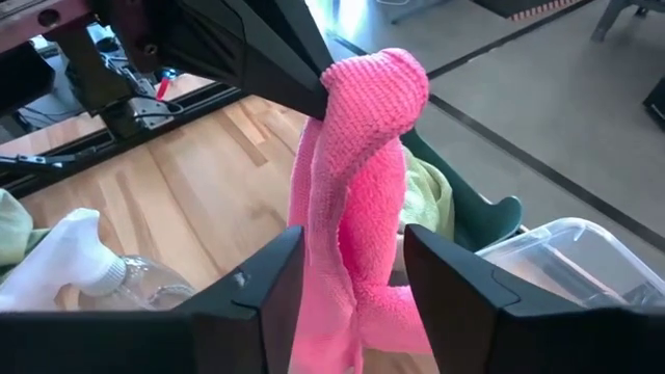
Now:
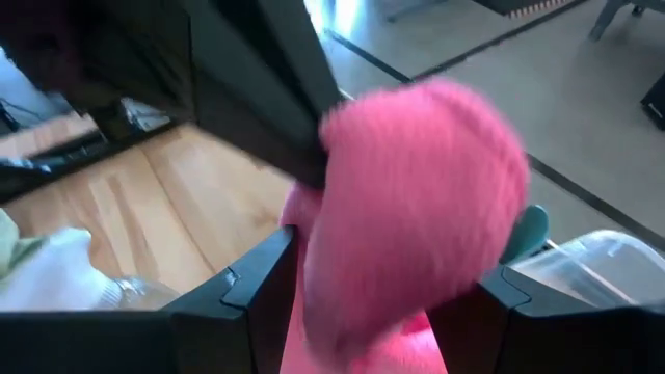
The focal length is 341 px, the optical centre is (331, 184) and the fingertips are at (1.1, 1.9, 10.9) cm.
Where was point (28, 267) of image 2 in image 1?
[42, 245]
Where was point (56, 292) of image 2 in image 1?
[68, 263]
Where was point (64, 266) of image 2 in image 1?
[76, 240]
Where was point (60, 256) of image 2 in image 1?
[74, 230]
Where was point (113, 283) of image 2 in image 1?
[119, 258]
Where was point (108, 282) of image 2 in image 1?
[115, 257]
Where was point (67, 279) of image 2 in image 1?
[77, 252]
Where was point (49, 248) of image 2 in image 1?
[62, 223]
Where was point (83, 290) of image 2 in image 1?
[92, 262]
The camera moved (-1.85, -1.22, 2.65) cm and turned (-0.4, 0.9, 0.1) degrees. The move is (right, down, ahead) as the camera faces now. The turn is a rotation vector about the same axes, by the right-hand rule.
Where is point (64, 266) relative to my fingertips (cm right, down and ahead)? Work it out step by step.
Same point in image 1: (76, 240)
Lens distortion: small
Without the rotation = (76, 240) rotated by (0.4, -0.9, -0.1) degrees = (68, 239)
Disparity in y = 239 − 266 = -27 px
Pixels from centre = 239 − 184 = 55 px
Depth = (focal length × move down − pixels from centre × move ahead) / disparity = (341 × (-1.22) − 55 × 2.65) / (-27) = (-416.02 − 145.75) / (-27) = -561.77 / (-27) = 20.8 cm
Right of the camera ≈ -16.5 cm
Down from the camera ≈ 5.1 cm
From the fingertips = (right, down, depth) − fingertips = (-16.5, 5.1, 20.8) − (1.1, 1.9, 10.9) = (-17.6, 3.2, 9.9) cm
Would the fingertips close on that exact spot? no
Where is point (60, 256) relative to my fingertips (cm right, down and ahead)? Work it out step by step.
Same point in image 1: (74, 230)
Lens distortion: small
Without the rotation = (74, 230) rotated by (0.4, -0.9, -0.1) degrees = (66, 229)
Disparity in y = 229 − 256 = -27 px
Pixels from centre = 229 − 184 = 45 px
Depth = (focal length × move down − pixels from centre × move ahead) / disparity = (341 × (-1.22) − 45 × 2.65) / (-27) = (-416.02 − 119.25) / (-27) = -535.27 / (-27) = 19.8 cm
Right of the camera ≈ -16.0 cm
Down from the camera ≈ 4.2 cm
From the fingertips = (right, down, depth) − fingertips = (-16.0, 4.2, 19.8) − (1.1, 1.9, 10.9) = (-17.1, 2.3, 8.9) cm
Would the fingertips close on that exact spot? no
